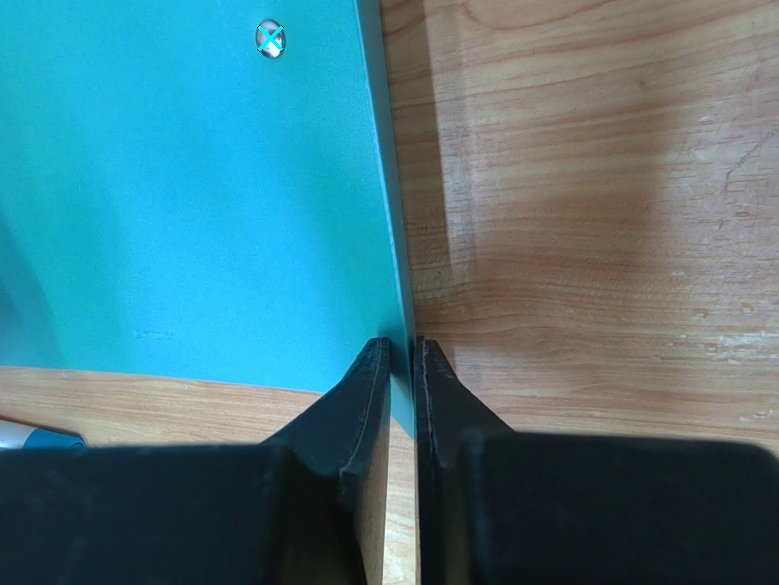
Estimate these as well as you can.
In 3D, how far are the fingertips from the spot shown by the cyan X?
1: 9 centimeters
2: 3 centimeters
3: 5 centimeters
1
